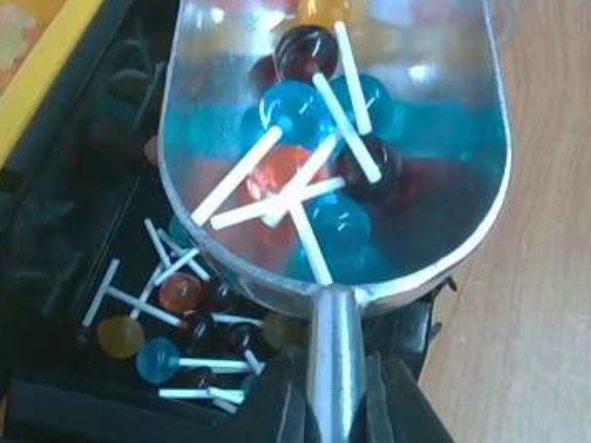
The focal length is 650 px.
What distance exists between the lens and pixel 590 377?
0.244 meters

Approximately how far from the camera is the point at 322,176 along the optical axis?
0.425ft

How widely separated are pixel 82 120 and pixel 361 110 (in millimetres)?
103

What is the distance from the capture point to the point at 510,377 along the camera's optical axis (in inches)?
9.50

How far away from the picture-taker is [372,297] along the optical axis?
0.315 feet

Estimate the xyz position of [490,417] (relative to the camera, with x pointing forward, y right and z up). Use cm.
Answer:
(23.3, 7.0, -6.9)

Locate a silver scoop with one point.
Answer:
(445, 82)

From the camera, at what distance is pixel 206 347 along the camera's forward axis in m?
0.227

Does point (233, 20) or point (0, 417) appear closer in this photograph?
point (233, 20)

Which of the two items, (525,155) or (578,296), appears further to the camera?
(525,155)

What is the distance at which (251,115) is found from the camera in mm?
132

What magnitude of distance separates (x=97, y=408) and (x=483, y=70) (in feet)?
0.448

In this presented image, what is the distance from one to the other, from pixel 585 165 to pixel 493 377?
0.116 m

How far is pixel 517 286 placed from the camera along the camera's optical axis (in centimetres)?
26.0

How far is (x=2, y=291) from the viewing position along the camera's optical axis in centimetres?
17.6

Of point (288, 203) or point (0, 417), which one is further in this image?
point (0, 417)

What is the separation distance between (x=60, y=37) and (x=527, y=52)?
0.762ft

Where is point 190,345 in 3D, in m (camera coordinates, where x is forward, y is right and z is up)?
(0.226, -0.035, -0.042)
